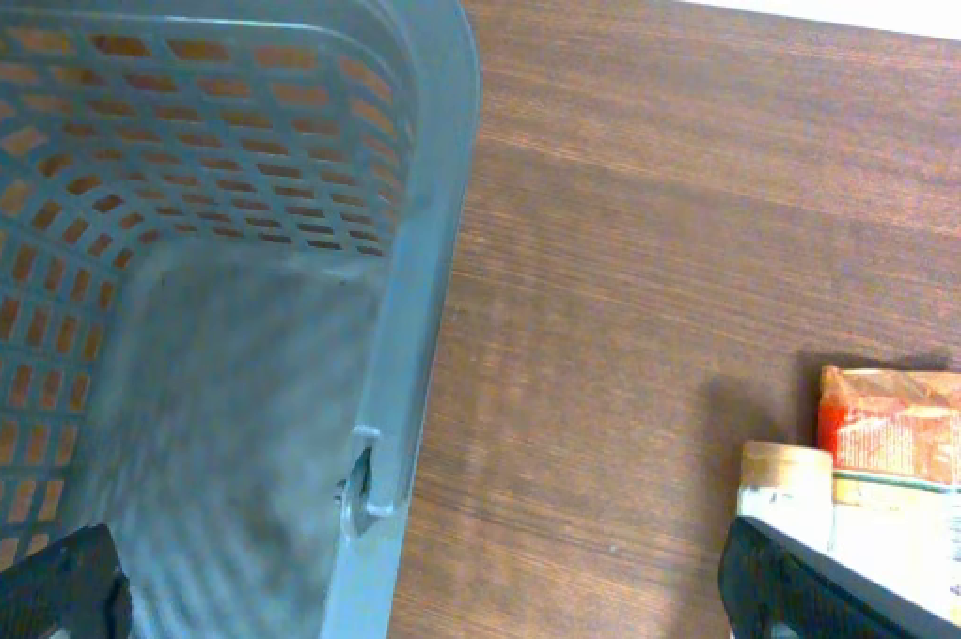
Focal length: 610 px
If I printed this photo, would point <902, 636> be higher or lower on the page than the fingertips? lower
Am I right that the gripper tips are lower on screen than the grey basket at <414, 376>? yes
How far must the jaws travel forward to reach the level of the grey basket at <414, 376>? 5.5 centimeters
